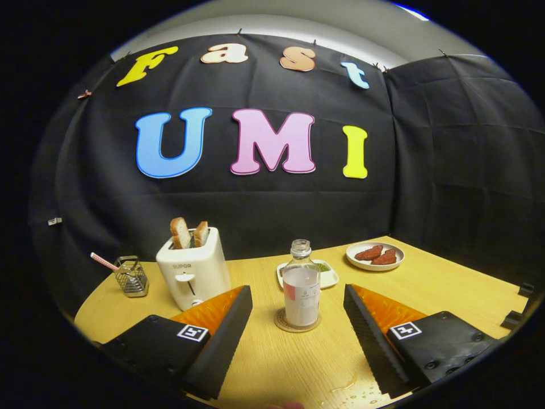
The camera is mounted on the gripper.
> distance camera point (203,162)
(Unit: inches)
23.6 in
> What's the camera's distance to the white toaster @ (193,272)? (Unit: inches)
11.2 in
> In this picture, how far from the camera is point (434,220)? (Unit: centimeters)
75.8 cm
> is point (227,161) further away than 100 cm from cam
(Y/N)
N
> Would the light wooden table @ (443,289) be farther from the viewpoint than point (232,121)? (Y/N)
N
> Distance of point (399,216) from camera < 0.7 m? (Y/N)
N
